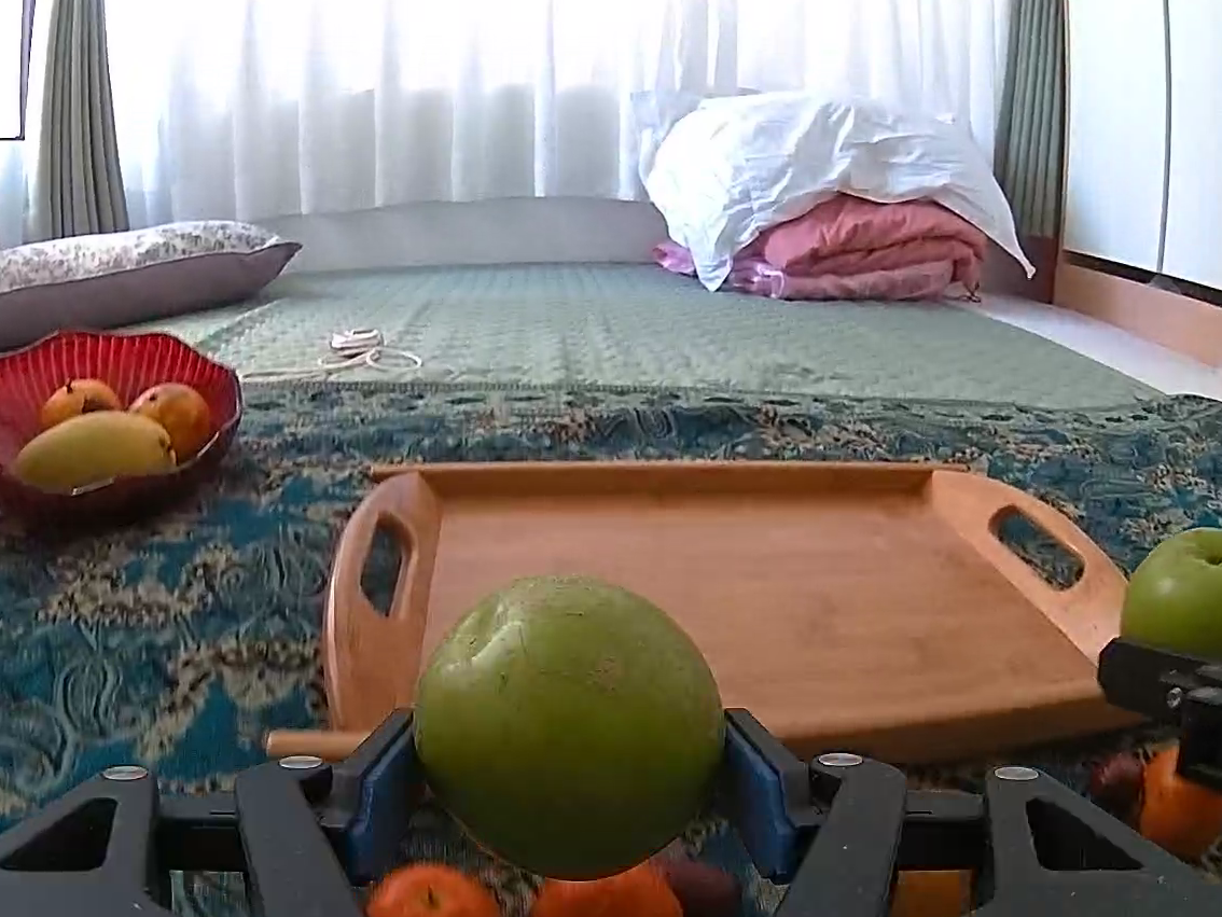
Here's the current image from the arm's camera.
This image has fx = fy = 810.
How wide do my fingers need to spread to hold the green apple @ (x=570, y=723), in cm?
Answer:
about 5.0 cm
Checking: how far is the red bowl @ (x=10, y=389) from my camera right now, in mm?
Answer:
about 479 mm
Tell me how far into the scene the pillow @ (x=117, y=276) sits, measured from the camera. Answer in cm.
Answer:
about 114.4 cm
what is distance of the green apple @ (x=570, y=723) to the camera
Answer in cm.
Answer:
about 12.0 cm
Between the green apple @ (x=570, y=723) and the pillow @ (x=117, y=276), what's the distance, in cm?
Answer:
about 135.7 cm
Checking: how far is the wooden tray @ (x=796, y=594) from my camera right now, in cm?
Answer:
about 37.2 cm
